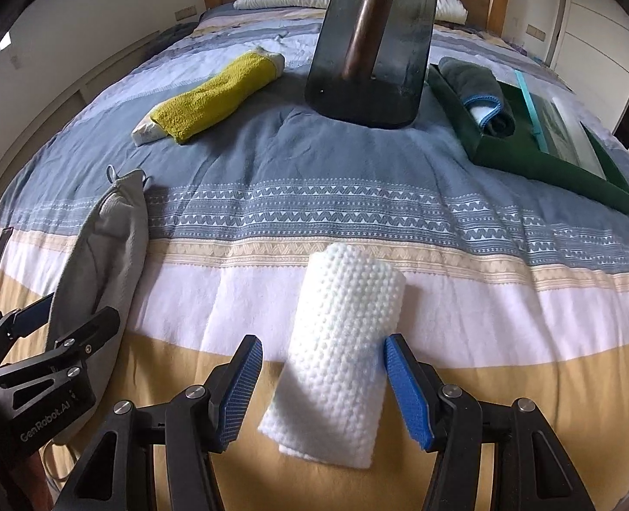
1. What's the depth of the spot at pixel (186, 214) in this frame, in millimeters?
About 188 mm.
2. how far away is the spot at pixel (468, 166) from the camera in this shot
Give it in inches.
About 8.0 in.
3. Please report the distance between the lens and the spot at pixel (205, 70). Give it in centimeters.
About 41.2 cm.
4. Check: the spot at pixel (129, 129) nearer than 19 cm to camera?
No.
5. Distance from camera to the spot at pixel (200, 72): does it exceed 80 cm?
No.
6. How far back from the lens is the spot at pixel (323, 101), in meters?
About 0.250 m.
